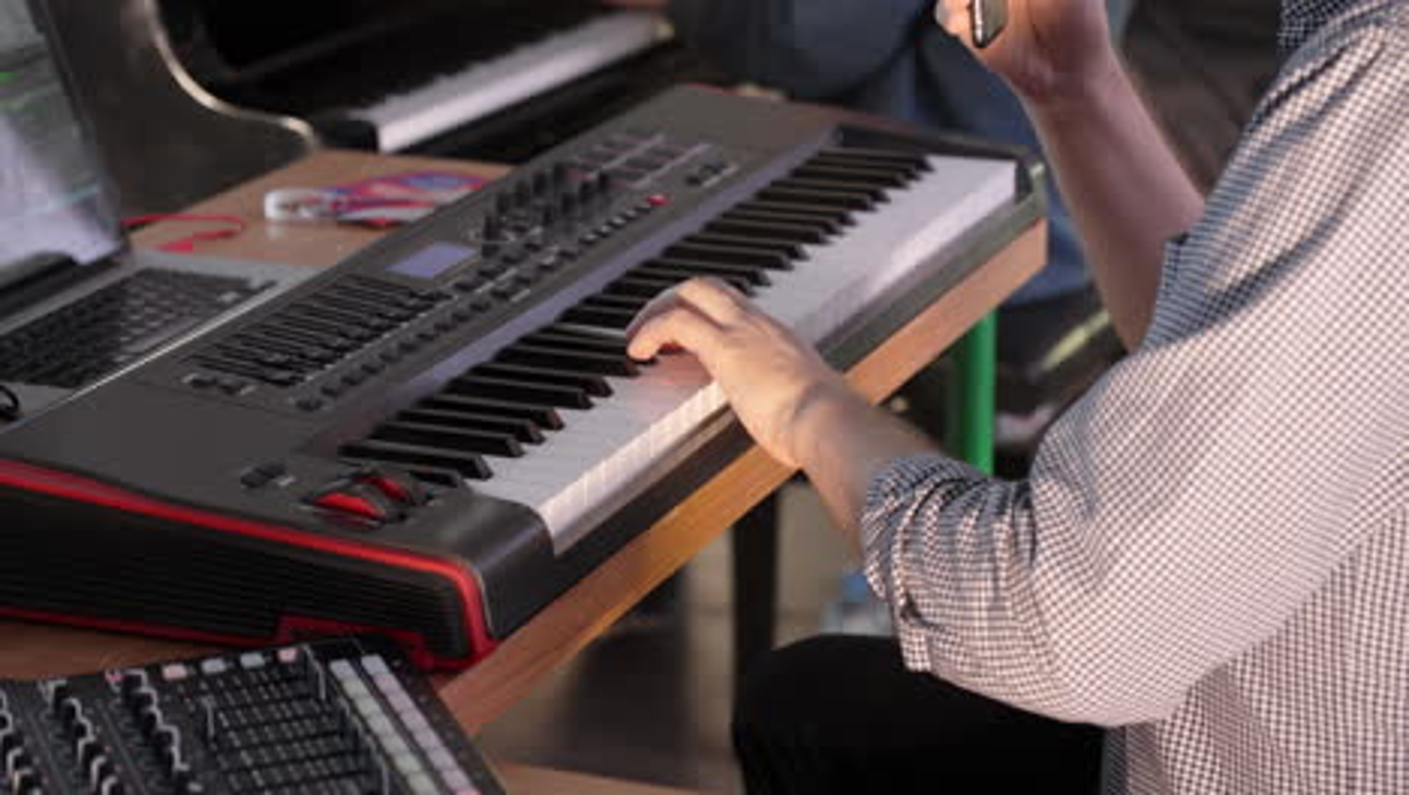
Compute the real length of the black piano key at x=416, y=459.
[1] 0.04 m
[2] 0.06 m
[3] 0.09 m
[4] 0.13 m
[3] 0.09 m
Teleop here, how wide is the black piano key at x=416, y=459 so I can set the jaws, in meters?
0.01 m
